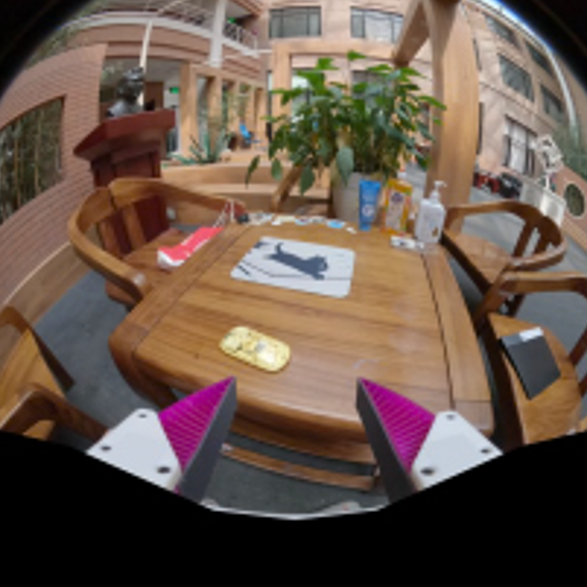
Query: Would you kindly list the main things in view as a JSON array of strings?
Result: ["wooden table", "wooden chairs", "mat with a dark animal silhouette", "yellow patterned case", "white pump bottle", "blue tube", "orange and yellow package", "leafy green plant", "red item on a chair", "dark flat item on a chair", "bust on a reddish-brown stand", "gripper fingers with magenta pads", "buildings"]
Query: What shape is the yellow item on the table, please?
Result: It is an elongated shape with rounded ends.
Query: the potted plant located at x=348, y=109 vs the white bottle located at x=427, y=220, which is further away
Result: It's the potted plant.
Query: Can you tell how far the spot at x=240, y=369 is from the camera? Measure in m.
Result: About 0.361 m.
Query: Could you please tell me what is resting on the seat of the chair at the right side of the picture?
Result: It is a flat, dark rectangular item that looks like a notebook or folder.
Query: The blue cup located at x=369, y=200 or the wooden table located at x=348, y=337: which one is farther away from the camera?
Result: It would be the blue cup.
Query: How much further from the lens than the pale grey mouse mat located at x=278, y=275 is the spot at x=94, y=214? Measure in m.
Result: Something like 0.235 m.
